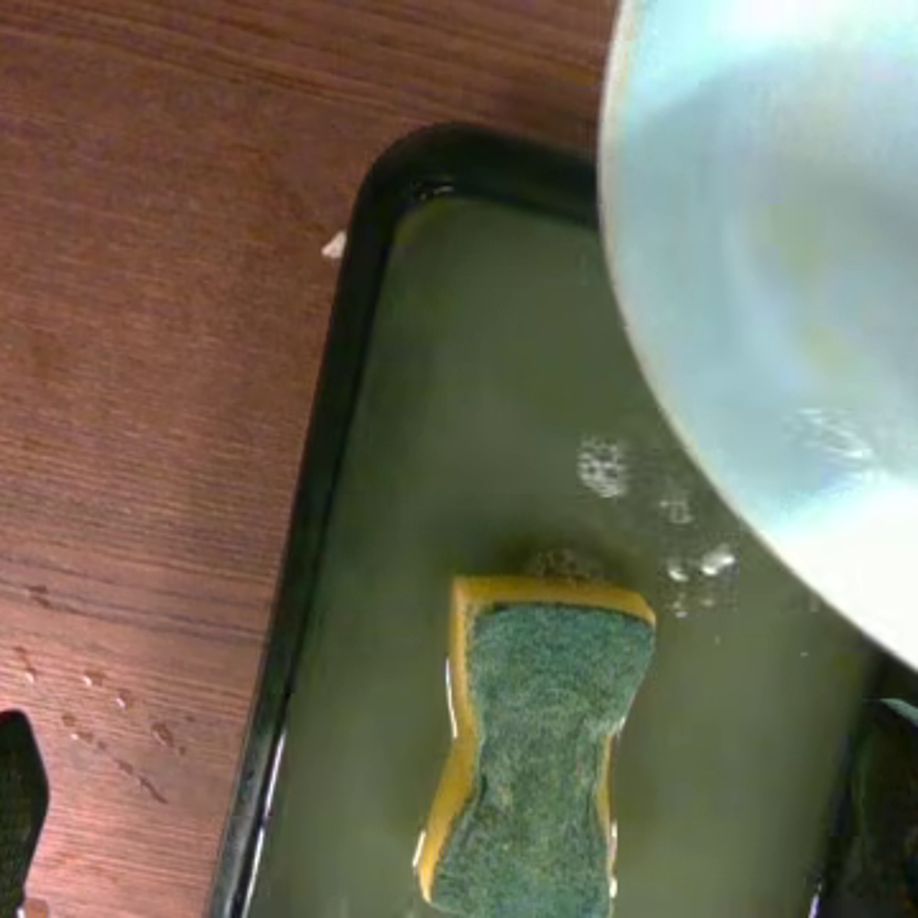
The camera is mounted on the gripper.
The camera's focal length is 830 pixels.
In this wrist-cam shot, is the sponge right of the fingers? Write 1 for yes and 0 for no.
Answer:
1
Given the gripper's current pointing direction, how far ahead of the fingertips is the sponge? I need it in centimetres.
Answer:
11 cm
